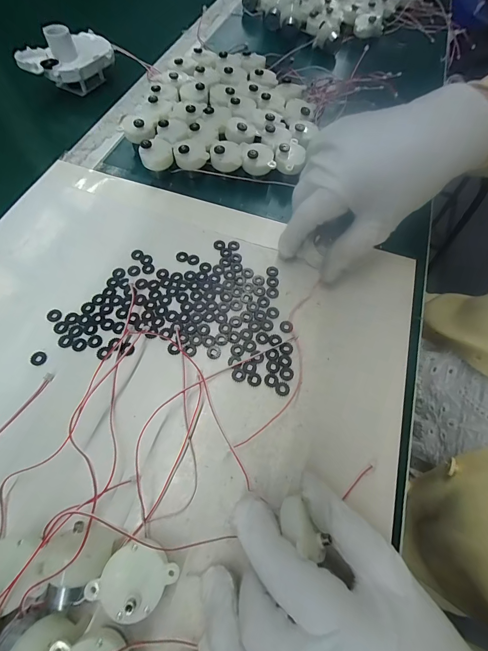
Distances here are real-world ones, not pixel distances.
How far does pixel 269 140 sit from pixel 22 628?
0.40m

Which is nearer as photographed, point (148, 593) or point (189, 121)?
point (148, 593)

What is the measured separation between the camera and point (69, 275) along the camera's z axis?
0.26 m

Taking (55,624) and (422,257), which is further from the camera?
(422,257)

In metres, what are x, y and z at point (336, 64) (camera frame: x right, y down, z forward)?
(0.139, -0.394, 0.449)

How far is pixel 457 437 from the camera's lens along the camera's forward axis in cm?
22.2

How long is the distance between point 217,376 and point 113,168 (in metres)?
0.26

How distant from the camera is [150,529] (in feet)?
0.59

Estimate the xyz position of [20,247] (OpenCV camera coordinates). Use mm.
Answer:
(-199, -70, 266)

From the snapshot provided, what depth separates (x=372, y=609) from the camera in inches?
5.38

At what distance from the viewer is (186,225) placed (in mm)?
291

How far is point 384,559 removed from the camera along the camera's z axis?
0.513ft

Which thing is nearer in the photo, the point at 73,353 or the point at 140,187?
the point at 73,353

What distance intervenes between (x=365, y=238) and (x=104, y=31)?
1.46 m

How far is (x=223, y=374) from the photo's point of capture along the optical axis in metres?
0.23

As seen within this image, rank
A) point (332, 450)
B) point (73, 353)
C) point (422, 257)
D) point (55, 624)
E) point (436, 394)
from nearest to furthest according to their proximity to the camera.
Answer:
point (55, 624) → point (332, 450) → point (73, 353) → point (436, 394) → point (422, 257)

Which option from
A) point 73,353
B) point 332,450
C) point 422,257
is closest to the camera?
point 332,450

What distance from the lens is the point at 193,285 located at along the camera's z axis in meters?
0.26

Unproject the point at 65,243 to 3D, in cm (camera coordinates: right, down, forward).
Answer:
(-16.1, -7.4, 27.0)

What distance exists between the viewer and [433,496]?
0.23 metres

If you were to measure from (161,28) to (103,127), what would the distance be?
116.1 centimetres

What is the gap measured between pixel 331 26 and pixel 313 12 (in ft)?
0.20

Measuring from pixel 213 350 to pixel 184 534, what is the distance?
12.1 cm
